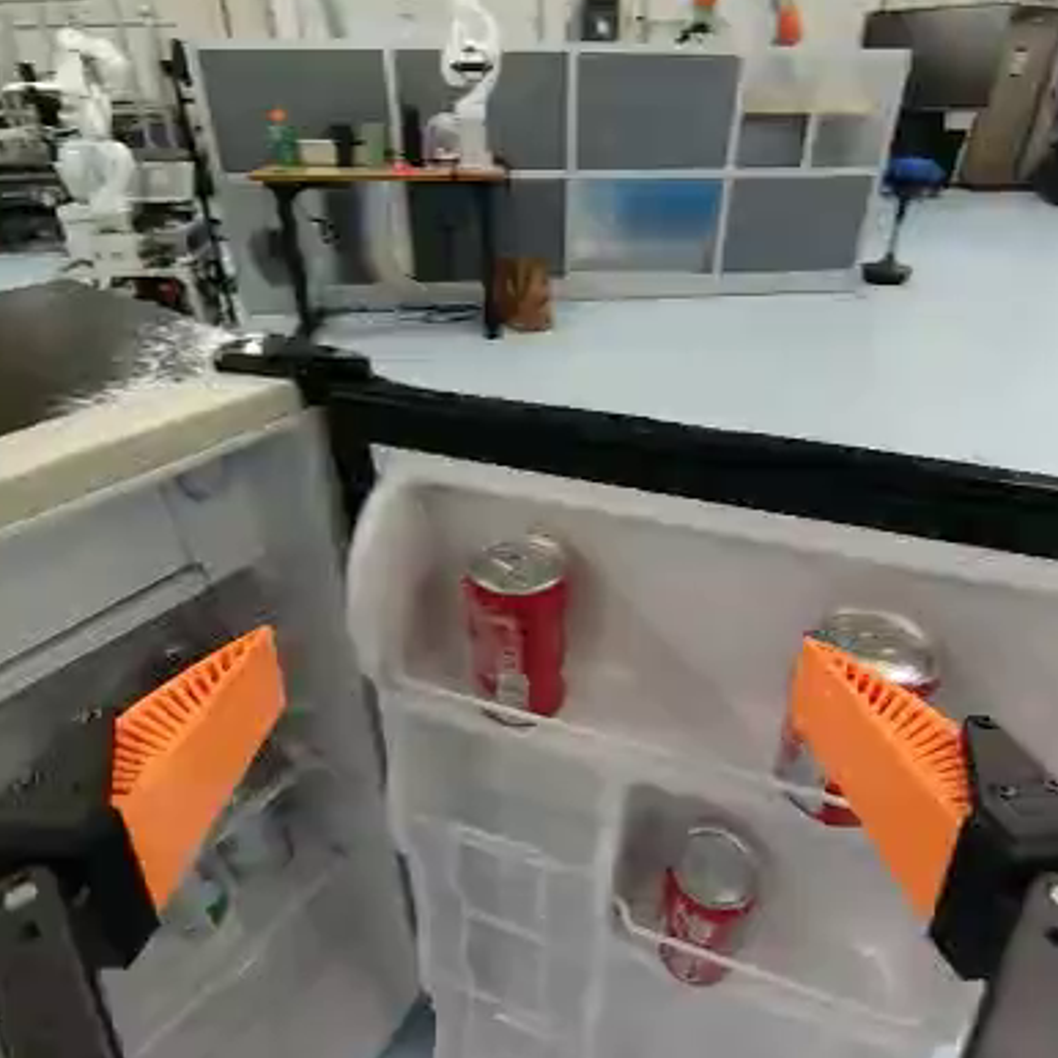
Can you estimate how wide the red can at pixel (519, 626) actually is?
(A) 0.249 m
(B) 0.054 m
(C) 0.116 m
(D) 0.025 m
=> (B) 0.054 m
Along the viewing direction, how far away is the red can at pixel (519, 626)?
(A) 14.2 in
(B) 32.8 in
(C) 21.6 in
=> (A) 14.2 in
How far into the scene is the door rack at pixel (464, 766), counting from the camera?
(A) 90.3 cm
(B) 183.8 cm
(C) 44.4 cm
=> (C) 44.4 cm
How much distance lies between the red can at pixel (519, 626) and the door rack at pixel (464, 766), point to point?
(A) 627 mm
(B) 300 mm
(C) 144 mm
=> (C) 144 mm
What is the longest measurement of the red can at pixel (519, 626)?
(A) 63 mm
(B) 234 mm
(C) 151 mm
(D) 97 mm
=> (D) 97 mm
